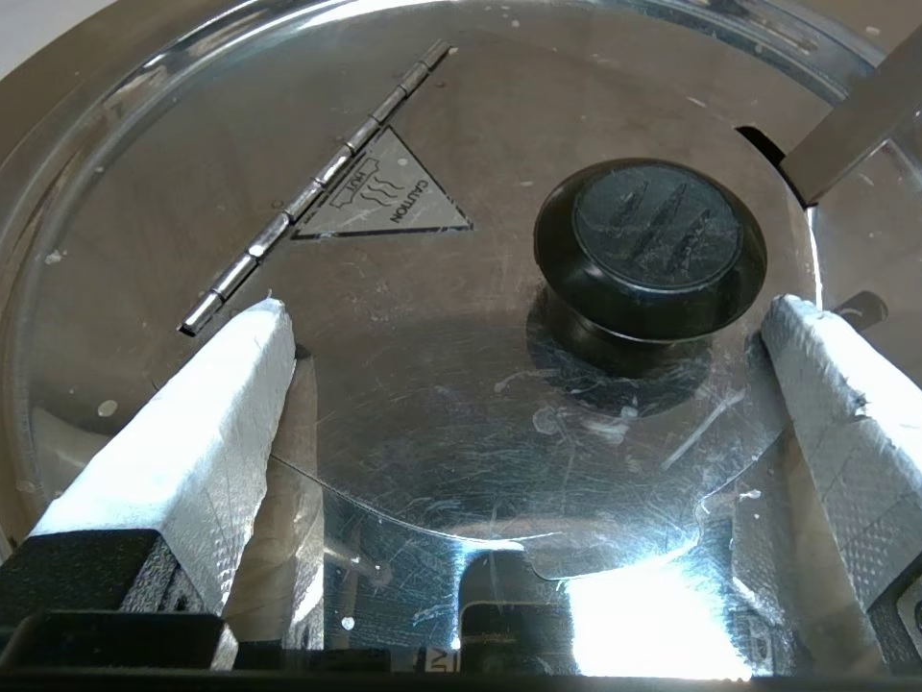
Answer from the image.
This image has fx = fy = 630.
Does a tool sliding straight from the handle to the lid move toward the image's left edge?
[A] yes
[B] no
[A]

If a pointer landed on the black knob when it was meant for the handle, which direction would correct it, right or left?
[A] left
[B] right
[B]

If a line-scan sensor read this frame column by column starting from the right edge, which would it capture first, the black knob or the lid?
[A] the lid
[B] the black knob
[B]

